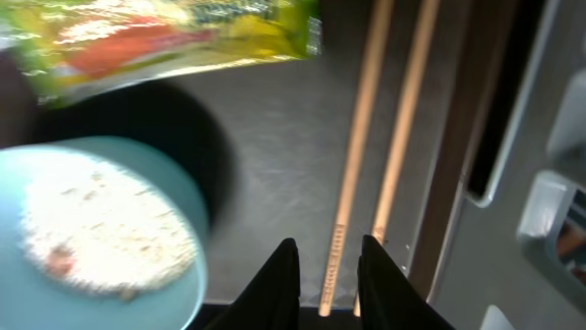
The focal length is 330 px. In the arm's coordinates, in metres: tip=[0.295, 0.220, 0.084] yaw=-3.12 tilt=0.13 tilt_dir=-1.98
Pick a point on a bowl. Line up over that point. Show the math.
Bowl: pixel (42, 305)
Where the gripper would land: (314, 154)
Offset right in the picture ≈ -0.151 m
Offset up in the picture ≈ -0.077 m
Picture right, in the arm's axes = (cos(yaw), sin(yaw)) = (cos(-3.12), sin(-3.12)) = (-1.000, -0.022)
Picture up, in the arm's axes = (-sin(yaw), cos(yaw)) = (0.022, -1.000)
Move = offset right × picture right + offset up × picture up = -0.151 × (-1.000, -0.022) + (-0.077) × (0.022, -1.000) = (0.149, 0.080) m
New position = tip + move = (0.295, 0.220) + (0.149, 0.080) = (0.444, 0.300) m
Distance to move = √(0.149² + 0.080²) = 0.169 m
Lined up already (within 0.02 m)? 0.169 ≥ 0.02, so no
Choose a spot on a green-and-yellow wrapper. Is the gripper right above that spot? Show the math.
Green-and-yellow wrapper: pixel (123, 28)
Where the gripper would land: (314, 154)
Offset right in the picture ≈ -0.088 m
Offset up in the picture ≈ 0.067 m
Picture right, in the arm's axes = (cos(yaw), sin(yaw)) = (cos(-3.12), sin(-3.12)) = (-1.000, -0.022)
Picture up, in the arm's axes = (-sin(yaw), cos(yaw)) = (0.022, -1.000)
Move = offset right × picture right + offset up × picture up = -0.088 × (-1.000, -0.022) + 0.067 × (0.022, -1.000) = (0.089, -0.065) m
New position = tip + move = (0.295, 0.220) + (0.089, -0.065) = (0.384, 0.155) m
Distance to move = √(0.089² + (-0.065)²) = 0.110 m
Lined up (within 0.02 m)? 0.110 ≥ 0.02, so no
